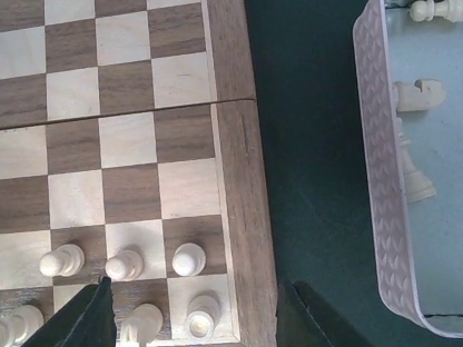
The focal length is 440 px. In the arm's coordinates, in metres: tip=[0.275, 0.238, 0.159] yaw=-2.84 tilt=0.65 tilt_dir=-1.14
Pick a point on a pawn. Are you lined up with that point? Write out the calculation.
Pawn: pixel (67, 259)
Going straight down, the gripper lands at: (219, 268)
Gap right in the picture ~ -0.073 m
Gap up in the picture ~ 0.005 m
Picture right, in the arm's axes = (cos(yaw), sin(yaw)) = (cos(-2.84), sin(-2.84)) = (-0.955, -0.297)
Picture up, in the arm's axes = (-sin(yaw), cos(yaw)) = (0.297, -0.955)
Move = gap right * picture right + gap up * picture up = -0.073 * (-0.955, -0.297) + 0.005 * (0.297, -0.955) = (0.071, 0.017) m
Goal = tip + move = (0.275, 0.238) + (0.071, 0.017) = (0.346, 0.255) m
Length of the move = sqrt(0.071**2 + 0.017**2) = 0.073 m
Lined up (within 0.02 m)? 0.073 >= 0.02, so no
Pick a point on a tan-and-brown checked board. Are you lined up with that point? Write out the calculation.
Tan-and-brown checked board: pixel (42, 86)
Going straight down, the gripper lands at: (219, 268)
Gap right in the picture ~ -0.098 m
Gap up in the picture ~ 0.100 m
Picture right, in the arm's axes = (cos(yaw), sin(yaw)) = (cos(-2.84), sin(-2.84)) = (-0.955, -0.297)
Picture up, in the arm's axes = (-sin(yaw), cos(yaw)) = (0.297, -0.955)
Move = gap right * picture right + gap up * picture up = -0.098 * (-0.955, -0.297) + 0.100 * (0.297, -0.955) = (0.123, -0.066) m
Goal = tip + move = (0.275, 0.238) + (0.123, -0.066) = (0.398, 0.172) m
Length of the move = sqrt(0.123**2 + (-0.066)**2) = 0.140 m
Lined up (within 0.02 m)? 0.140 >= 0.02, so no
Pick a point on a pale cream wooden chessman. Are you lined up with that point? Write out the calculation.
Pale cream wooden chessman: pixel (455, 9)
Going straight down, the gripper lands at: (219, 268)
Gap right in the picture ~ 0.129 m
Gap up in the picture ~ 0.134 m
Picture right, in the arm's axes = (cos(yaw), sin(yaw)) = (cos(-2.84), sin(-2.84)) = (-0.955, -0.297)
Picture up, in the arm's axes = (-sin(yaw), cos(yaw)) = (0.297, -0.955)
Move = gap right * picture right + gap up * picture up = 0.129 * (-0.955, -0.297) + 0.134 * (0.297, -0.955) = (-0.083, -0.166) m
Goal = tip + move = (0.275, 0.238) + (-0.083, -0.166) = (0.192, 0.072) m
Length of the move = sqrt((-0.083)**2 + (-0.166)**2) = 0.186 m
Lined up (within 0.02 m)? 0.186 >= 0.02, so no
